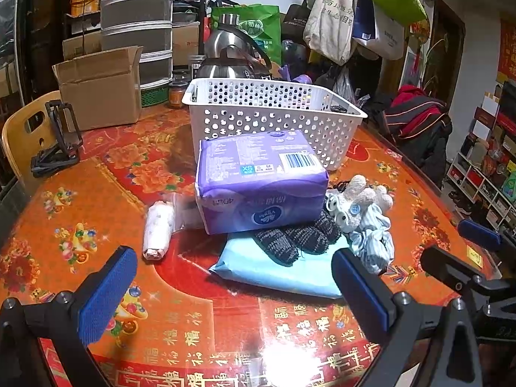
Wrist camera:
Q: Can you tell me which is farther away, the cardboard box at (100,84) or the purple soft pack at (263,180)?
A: The cardboard box is further away.
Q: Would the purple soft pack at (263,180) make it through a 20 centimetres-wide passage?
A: Yes.
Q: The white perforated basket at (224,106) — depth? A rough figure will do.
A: The camera is 30 centimetres from the white perforated basket at (224,106).
